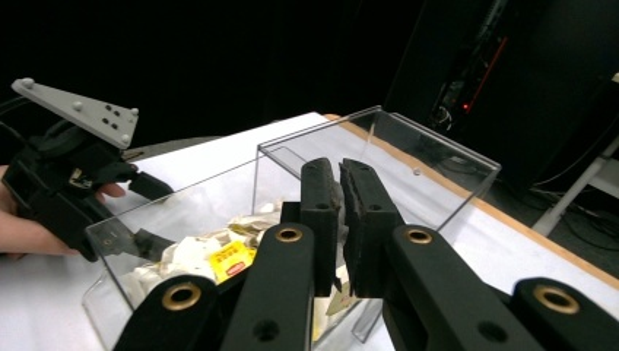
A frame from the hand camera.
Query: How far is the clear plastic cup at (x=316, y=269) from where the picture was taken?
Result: I can't spot any clear plastic cup.
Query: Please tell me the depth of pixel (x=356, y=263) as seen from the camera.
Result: 3.2in
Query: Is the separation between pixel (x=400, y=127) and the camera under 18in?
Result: yep
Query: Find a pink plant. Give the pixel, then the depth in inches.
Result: The camera can't see the pink plant from here.
